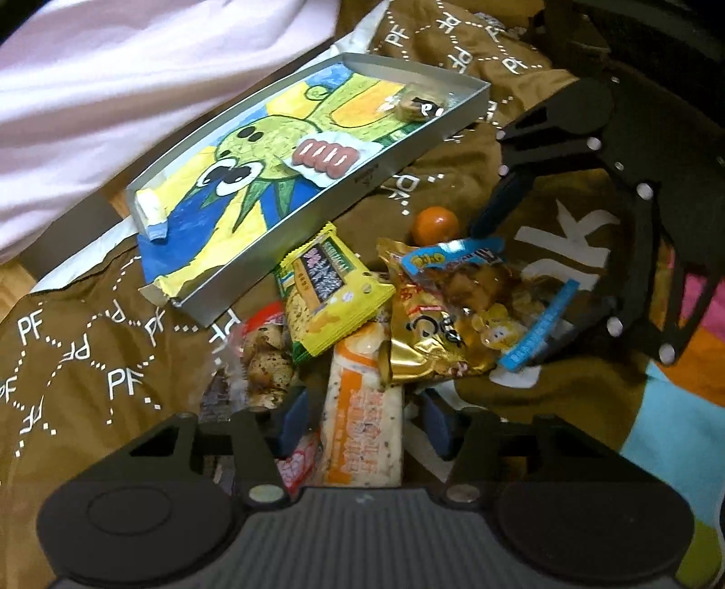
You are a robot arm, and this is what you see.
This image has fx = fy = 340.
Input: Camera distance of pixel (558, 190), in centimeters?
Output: 19 centimeters
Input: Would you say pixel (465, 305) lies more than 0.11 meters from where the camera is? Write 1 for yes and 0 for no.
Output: 1
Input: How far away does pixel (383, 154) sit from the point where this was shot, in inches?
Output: 9 inches
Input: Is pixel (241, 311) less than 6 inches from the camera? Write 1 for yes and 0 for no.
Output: 0
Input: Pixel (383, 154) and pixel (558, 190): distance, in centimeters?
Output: 13 centimeters
